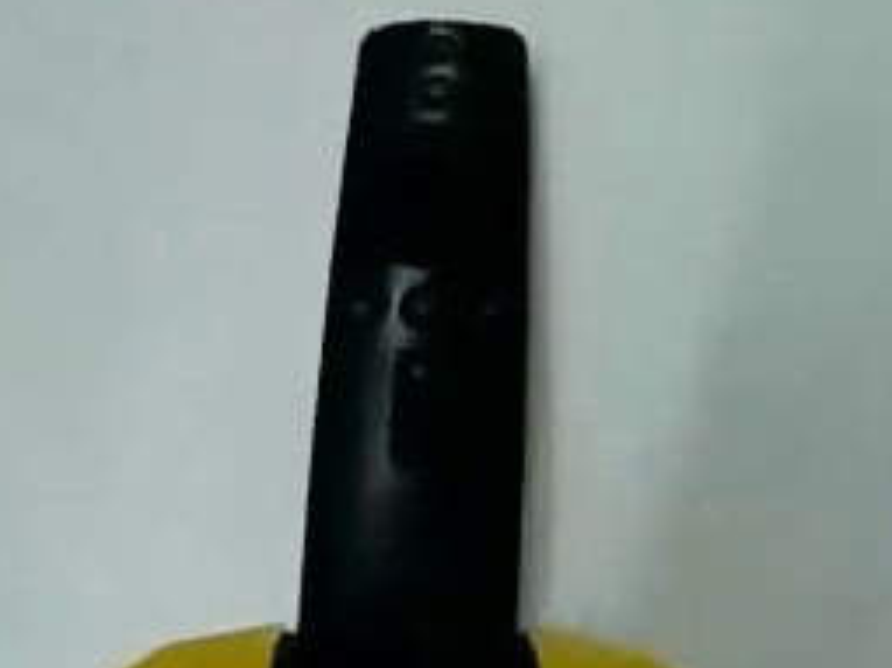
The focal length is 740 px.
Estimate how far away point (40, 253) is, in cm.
17.1
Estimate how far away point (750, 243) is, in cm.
15.1
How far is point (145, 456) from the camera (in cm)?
15.4
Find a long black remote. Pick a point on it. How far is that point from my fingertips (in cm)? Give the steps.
Where the fingertips would meet: at (396, 546), depth ≈ 12.4 cm
Long black remote: at (400, 659), depth ≈ 10.4 cm
Ahead = object depth - fingertip depth = 10.4 - 12.4 = -2.0 cm
Right of the fingertips ≈ 0.1 cm
Down from the fingertips ≈ 1.2 cm
Straight-line distance = sqrt(ahead^2 + right^2 + down^2) = sqrt((-2.0)^2 + 0.1^2 + 1.2^2) = 2.3 cm
